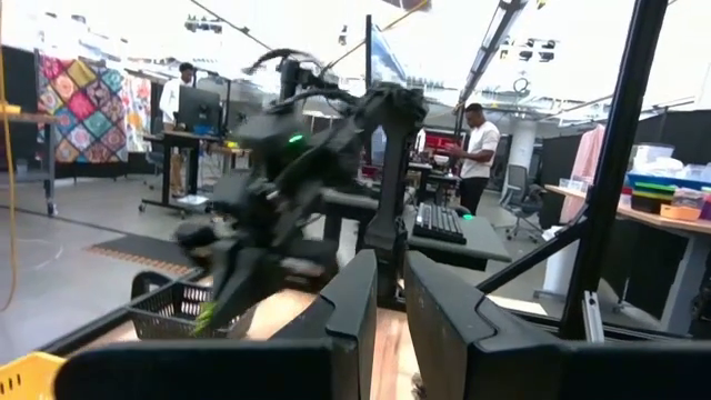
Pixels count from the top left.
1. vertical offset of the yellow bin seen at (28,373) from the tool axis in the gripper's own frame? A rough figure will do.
227 millimetres down
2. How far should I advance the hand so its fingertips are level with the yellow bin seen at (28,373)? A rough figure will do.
180 millimetres
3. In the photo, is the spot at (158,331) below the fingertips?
yes
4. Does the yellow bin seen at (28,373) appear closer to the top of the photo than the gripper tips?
no
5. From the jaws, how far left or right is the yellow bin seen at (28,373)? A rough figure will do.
342 millimetres to the left
